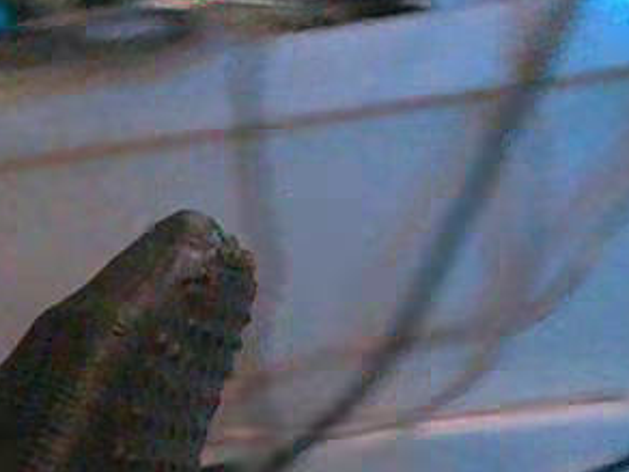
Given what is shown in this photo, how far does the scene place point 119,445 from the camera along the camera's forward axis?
7.3 cm

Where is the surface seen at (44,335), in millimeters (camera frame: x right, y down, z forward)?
(-23, 9, 81)

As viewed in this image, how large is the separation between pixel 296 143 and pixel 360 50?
52 mm

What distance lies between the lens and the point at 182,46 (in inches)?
14.50

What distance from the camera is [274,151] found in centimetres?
38.8

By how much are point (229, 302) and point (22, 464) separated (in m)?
0.04

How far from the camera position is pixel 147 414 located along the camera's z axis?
0.08m

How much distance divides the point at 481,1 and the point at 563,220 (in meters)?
0.10

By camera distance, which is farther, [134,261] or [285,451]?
[285,451]

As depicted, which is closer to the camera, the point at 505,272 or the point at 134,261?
the point at 134,261

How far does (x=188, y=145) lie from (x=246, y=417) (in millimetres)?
133

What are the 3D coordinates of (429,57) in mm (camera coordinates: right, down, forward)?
(48, -73, 355)

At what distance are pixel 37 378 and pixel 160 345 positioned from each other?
11 mm

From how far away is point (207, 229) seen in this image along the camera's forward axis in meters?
0.10

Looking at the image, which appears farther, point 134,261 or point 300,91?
point 300,91

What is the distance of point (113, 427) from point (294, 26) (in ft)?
1.04

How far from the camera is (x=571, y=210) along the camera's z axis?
36.8cm

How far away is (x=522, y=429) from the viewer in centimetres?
40.1

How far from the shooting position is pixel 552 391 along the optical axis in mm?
404

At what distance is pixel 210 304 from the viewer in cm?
9.5

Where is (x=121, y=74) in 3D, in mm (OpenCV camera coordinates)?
(-79, -67, 374)
